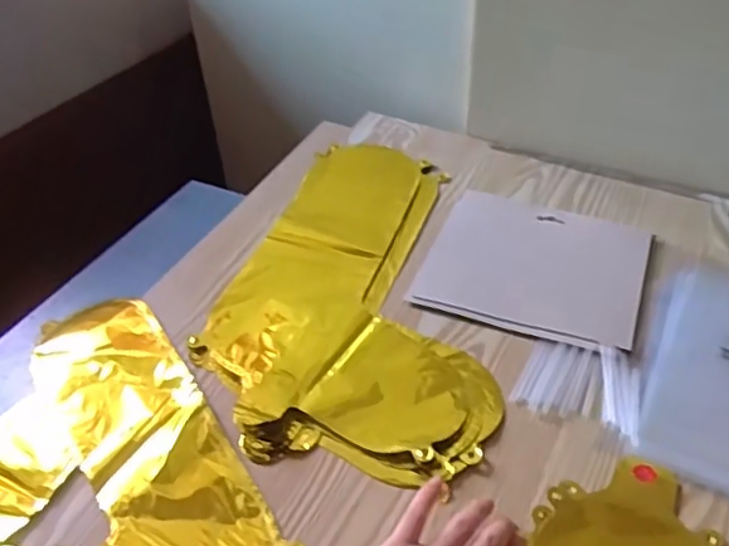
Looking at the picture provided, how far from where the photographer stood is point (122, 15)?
133.3 cm

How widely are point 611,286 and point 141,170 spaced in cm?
82.0

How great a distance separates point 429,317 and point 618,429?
7.42 inches

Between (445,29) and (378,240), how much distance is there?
0.43 meters

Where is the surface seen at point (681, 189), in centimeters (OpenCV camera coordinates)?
(35.3, -9.3, 79.6)

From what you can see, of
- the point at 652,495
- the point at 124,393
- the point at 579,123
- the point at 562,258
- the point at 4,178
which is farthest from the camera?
the point at 4,178

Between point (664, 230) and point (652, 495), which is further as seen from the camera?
point (664, 230)

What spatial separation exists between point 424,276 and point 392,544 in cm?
30.2

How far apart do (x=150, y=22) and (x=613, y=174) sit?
0.99 metres

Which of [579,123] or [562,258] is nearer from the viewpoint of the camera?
[562,258]

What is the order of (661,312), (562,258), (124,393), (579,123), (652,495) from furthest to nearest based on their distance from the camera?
(579,123)
(562,258)
(661,312)
(124,393)
(652,495)

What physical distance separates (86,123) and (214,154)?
232mm

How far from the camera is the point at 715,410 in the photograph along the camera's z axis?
1.827 ft

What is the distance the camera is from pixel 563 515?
19.46 inches

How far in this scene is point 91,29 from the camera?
1.28 m

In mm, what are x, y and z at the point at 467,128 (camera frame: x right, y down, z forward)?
(128, -179, 880)

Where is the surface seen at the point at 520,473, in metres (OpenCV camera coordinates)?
(0.115, 0.148, 0.524)

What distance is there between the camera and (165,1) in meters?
1.40

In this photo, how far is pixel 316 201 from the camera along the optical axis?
0.80 metres

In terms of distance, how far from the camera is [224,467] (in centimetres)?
53.4

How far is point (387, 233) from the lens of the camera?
743 mm

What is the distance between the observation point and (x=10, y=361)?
64.3 cm

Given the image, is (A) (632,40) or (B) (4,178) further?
(B) (4,178)
